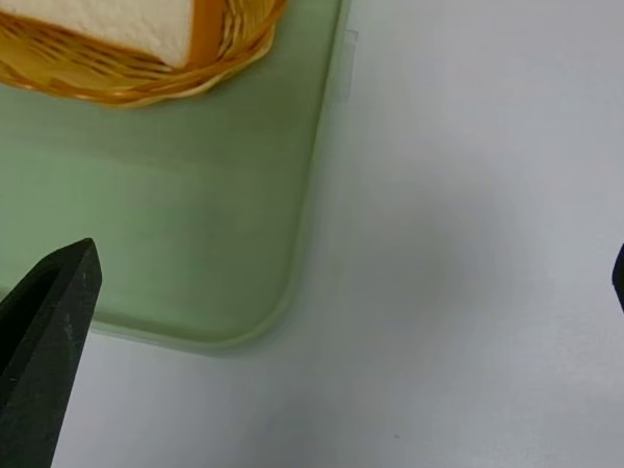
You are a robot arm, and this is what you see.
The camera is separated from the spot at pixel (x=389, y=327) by 26.0 cm.
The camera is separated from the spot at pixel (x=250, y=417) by 26.3 cm.
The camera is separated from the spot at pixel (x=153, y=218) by 28.4 cm.
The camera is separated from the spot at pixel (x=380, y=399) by 25.6 cm.
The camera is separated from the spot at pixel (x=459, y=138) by 27.0 cm.
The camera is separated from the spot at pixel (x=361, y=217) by 27.1 cm.
